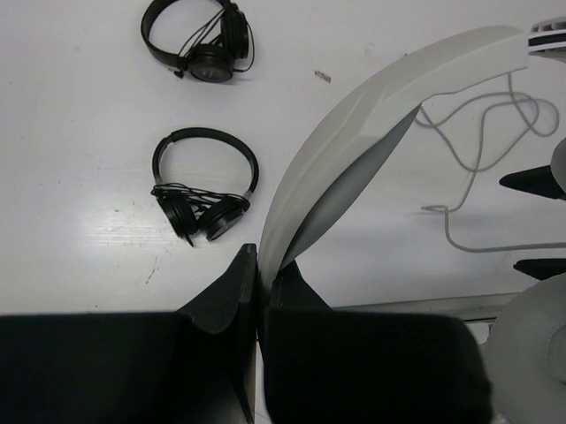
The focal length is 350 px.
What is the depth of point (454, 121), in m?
0.626
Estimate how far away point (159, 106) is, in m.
0.538
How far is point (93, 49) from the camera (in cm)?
53.0
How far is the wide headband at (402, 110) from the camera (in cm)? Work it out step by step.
True size ≈ 8.8 cm
Opposite edges: (262, 234), (500, 25)
Size in pixels = √((500 − 262)² + (234 − 25)²) = 317 px
Depth = focal length × true size ÷ size in pixels = 350 × 8.8 ÷ 317 = 9.7 cm
